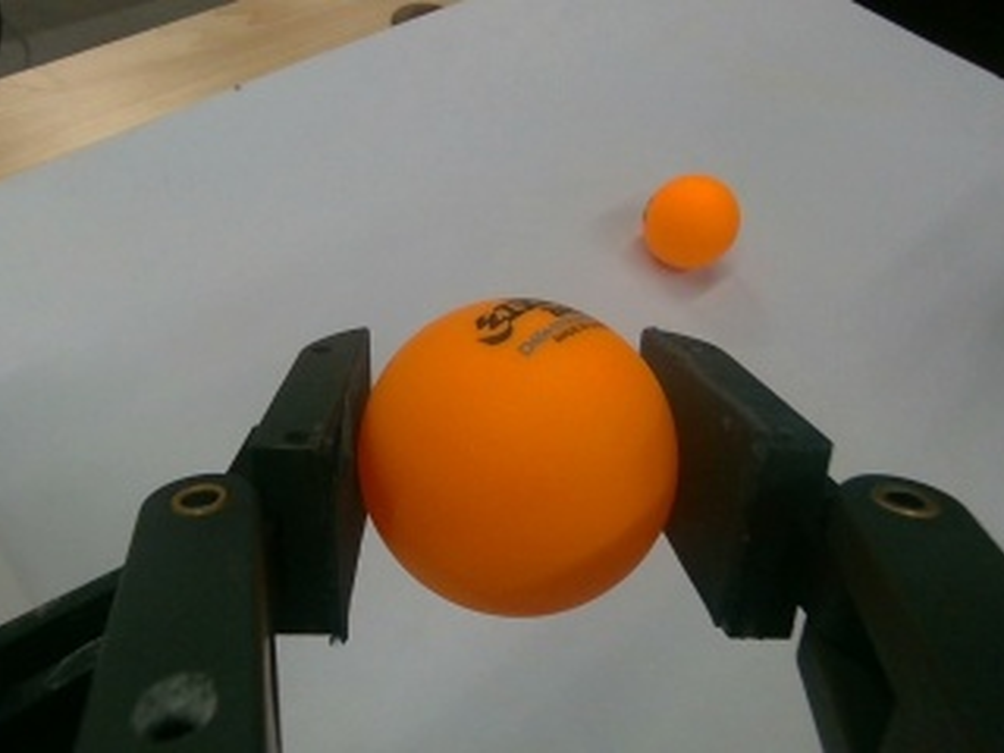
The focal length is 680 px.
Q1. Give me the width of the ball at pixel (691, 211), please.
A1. 0.038m

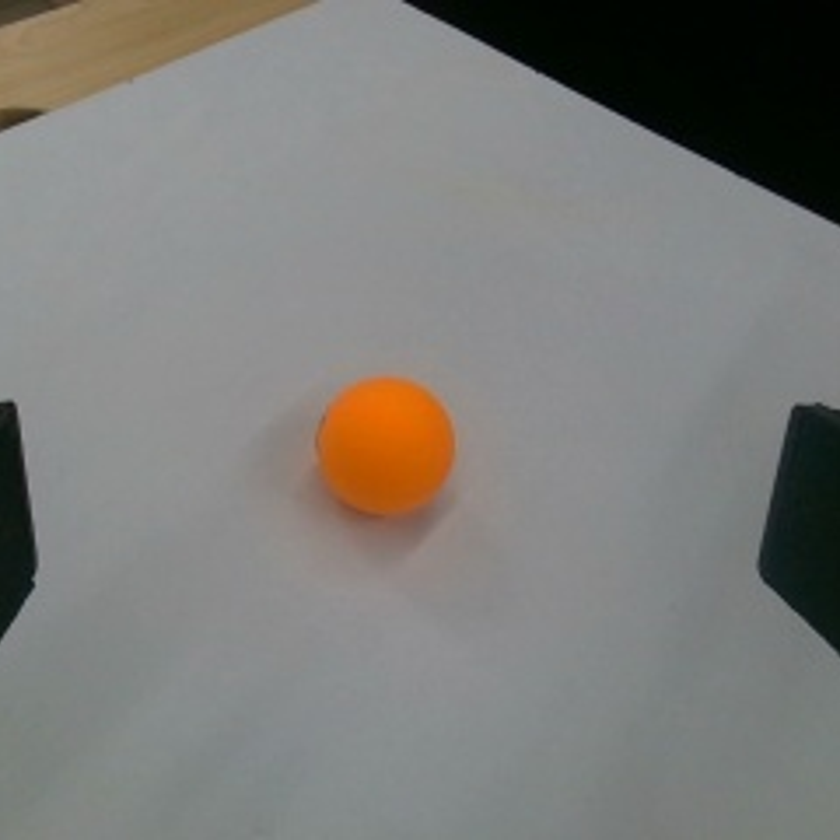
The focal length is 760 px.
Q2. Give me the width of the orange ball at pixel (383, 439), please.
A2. 0.039m

